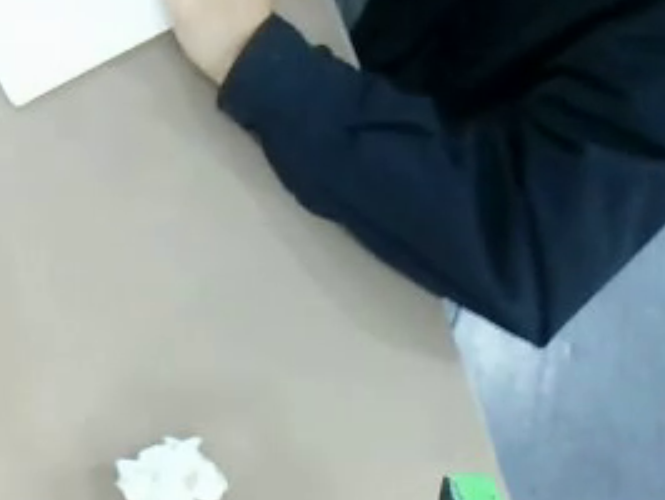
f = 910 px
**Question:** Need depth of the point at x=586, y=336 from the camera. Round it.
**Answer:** 166 centimeters

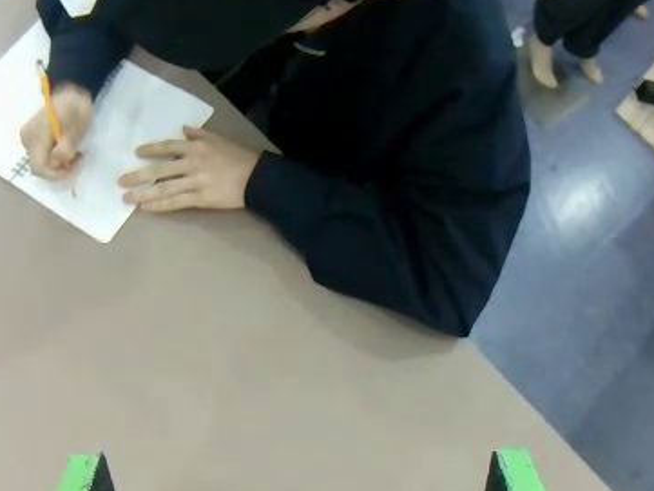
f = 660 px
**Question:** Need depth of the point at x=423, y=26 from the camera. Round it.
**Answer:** 60 centimeters

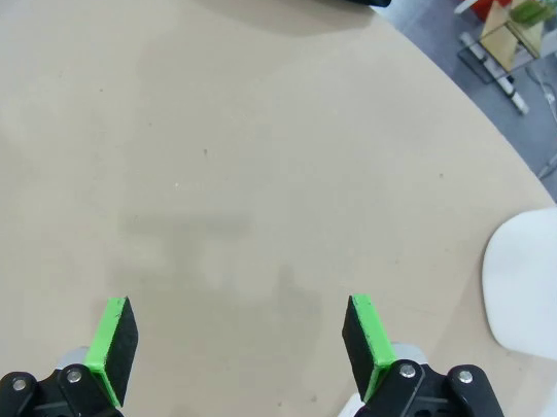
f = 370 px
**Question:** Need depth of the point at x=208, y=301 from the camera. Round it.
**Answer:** 24 centimeters

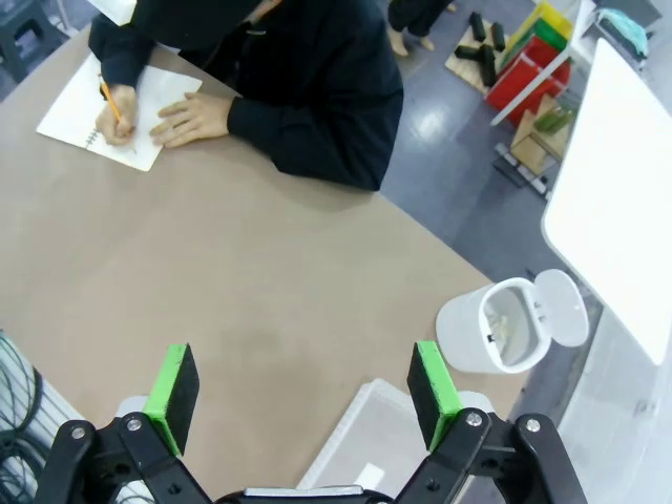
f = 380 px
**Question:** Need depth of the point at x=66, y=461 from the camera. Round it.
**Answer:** 7 centimeters

